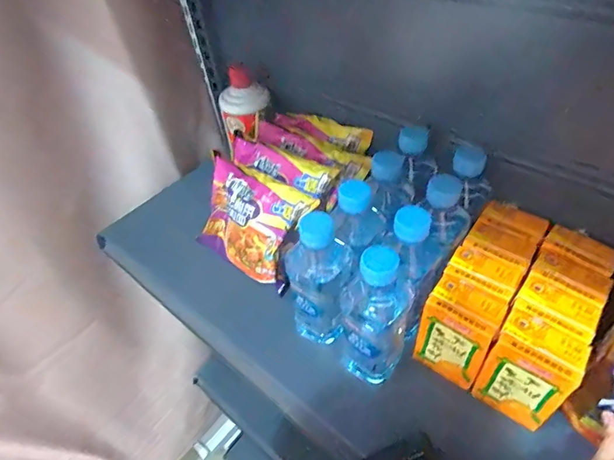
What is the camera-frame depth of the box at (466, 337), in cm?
41.3
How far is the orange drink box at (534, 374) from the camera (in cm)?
38.0
